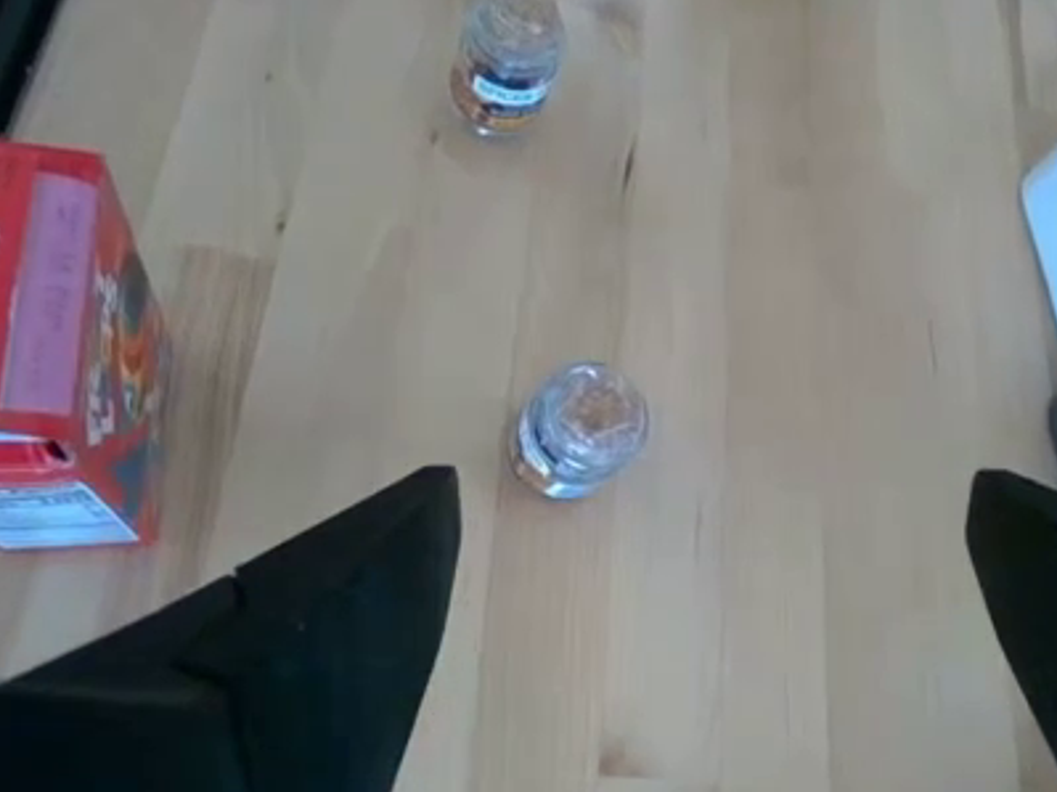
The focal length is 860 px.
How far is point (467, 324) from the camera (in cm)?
34.5
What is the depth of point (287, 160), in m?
0.342
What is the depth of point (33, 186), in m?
0.185
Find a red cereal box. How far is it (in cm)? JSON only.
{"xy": [6, 356], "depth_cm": 17.1}
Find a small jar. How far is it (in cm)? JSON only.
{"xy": [515, 25], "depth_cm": 33.0}
